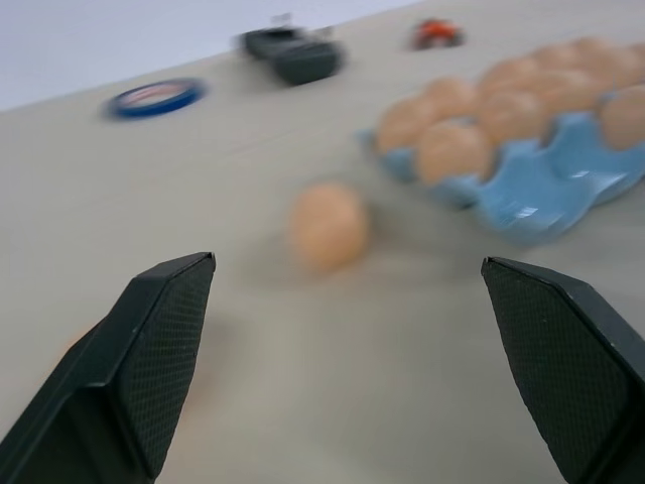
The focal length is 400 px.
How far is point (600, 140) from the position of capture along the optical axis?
0.219 meters

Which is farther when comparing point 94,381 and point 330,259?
point 330,259

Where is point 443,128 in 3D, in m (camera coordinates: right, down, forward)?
(0.066, -0.062, 0.215)

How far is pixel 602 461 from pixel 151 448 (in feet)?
0.239

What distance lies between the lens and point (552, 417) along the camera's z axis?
72 millimetres

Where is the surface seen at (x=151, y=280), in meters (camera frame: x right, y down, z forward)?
(-0.032, 0.007, 0.074)

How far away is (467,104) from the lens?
9.44 inches

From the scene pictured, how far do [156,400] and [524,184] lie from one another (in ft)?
0.638

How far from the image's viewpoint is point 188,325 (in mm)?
83

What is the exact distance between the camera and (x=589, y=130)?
0.218 m

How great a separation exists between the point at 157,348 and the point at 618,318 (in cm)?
7.8

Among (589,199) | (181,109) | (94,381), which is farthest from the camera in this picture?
(181,109)

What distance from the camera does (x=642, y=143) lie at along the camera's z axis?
20.8cm

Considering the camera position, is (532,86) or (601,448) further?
(532,86)

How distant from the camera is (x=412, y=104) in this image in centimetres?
25.0

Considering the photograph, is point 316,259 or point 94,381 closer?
point 94,381

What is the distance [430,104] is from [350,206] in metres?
0.099

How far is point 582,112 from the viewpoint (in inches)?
8.88

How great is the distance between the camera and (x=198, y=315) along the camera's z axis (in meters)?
0.090

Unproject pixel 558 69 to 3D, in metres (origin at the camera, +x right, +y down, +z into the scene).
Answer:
(0.164, -0.121, 0.272)

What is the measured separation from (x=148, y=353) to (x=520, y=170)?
0.195 m

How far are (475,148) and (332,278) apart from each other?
10.1 centimetres

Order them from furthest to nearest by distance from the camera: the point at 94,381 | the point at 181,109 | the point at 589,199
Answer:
the point at 181,109
the point at 589,199
the point at 94,381
